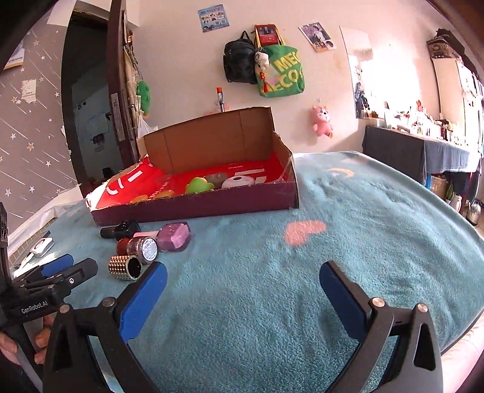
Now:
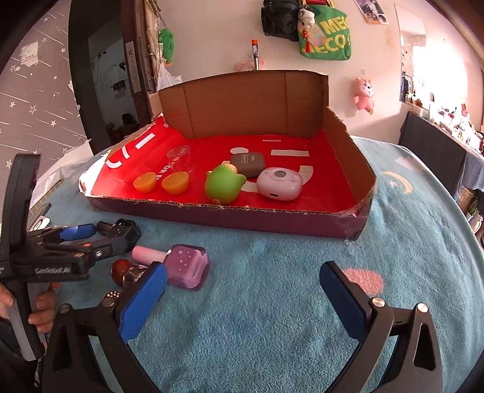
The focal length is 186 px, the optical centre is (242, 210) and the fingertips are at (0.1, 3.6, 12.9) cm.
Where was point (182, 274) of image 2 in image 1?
[171, 237]
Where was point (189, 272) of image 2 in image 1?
[175, 234]
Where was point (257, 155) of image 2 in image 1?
[222, 174]
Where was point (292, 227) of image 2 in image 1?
[246, 204]
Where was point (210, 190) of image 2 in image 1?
[189, 194]
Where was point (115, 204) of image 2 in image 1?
[118, 212]
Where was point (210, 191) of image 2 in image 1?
[189, 192]
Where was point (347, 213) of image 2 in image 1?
[278, 180]
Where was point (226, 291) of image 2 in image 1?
[203, 246]
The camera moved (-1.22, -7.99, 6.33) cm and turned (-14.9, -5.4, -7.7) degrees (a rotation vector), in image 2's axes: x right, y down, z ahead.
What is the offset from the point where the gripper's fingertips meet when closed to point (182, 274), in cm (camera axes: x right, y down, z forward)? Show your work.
Match in image 1: (171, 237)
Lens distortion: small
Without the rotation = (171, 237) rotated by (14.9, 5.4, 7.7) degrees = (191, 180)
Disparity in y = 180 - 274 = -94 px
Pixels from centre = 180 - 210 = -30 px
Depth = (focal length · move down - pixels from centre · move ahead) / disparity = (186 · (-7.99) - (-30) · 6.33) / (-94) = (-1486.14 - (-189.9)) / (-94) = -1296.24 / (-94) = 13.8 cm
Right of the camera ≈ -4.8 cm
Down from the camera ≈ 5.2 cm
From the fingertips = (right, down, depth) - fingertips = (-4.8, 5.2, 13.8) - (0.1, 3.6, 12.9) = (-4.9, 1.6, 0.9) cm
If I closed now, would that point be between the fingertips? maybe
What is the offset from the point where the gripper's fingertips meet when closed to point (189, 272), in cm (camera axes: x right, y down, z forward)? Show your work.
Match in image 1: (175, 234)
Lens distortion: small
Without the rotation = (175, 234) rotated by (14.9, 5.4, 7.7) degrees = (195, 178)
Disparity in y = 178 - 272 = -94 px
Pixels from centre = 178 - 210 = -32 px
Depth = (focal length · move down - pixels from centre · move ahead) / disparity = (186 · (-7.99) - (-32) · 6.33) / (-94) = (-1486.14 - (-202.56)) / (-94) = -1283.58 / (-94) = 13.7 cm
Right of the camera ≈ -4.2 cm
Down from the camera ≈ 4.9 cm
From the fingertips = (right, down, depth) - fingertips = (-4.2, 4.9, 13.7) - (0.1, 3.6, 12.9) = (-4.3, 1.3, 0.8) cm
If I closed now, would that point be between the fingertips? maybe
